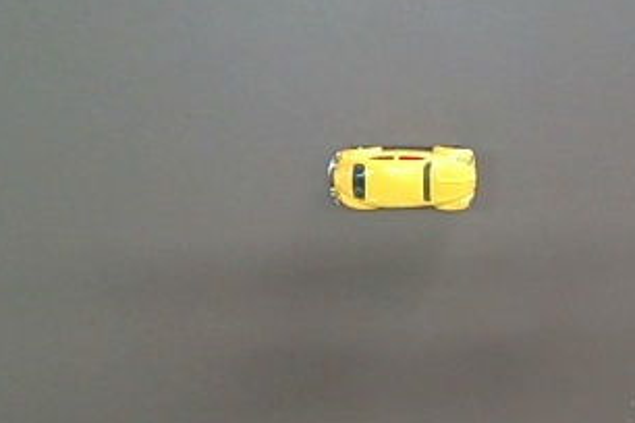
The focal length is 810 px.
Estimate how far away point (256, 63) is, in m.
0.597
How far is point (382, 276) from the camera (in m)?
0.633
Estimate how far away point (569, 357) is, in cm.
65.2
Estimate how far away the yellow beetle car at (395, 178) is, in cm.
59.7
